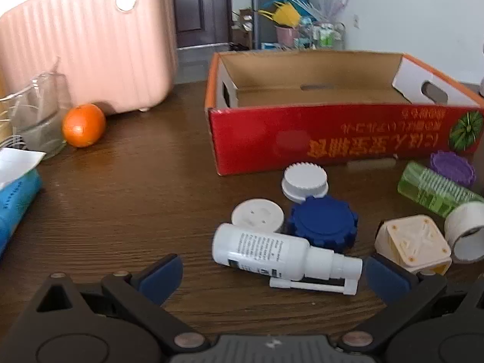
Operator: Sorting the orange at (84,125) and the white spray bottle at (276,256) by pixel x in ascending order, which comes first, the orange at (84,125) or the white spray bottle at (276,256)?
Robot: The orange
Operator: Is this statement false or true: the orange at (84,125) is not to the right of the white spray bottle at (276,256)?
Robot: True
